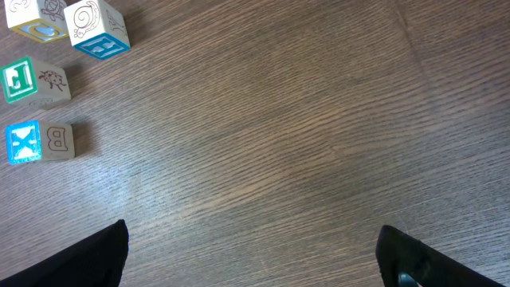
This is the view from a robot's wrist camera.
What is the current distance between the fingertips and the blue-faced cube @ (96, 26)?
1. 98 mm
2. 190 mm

2

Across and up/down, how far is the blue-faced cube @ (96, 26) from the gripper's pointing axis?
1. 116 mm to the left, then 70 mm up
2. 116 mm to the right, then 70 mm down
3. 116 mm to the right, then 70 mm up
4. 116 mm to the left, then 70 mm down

1

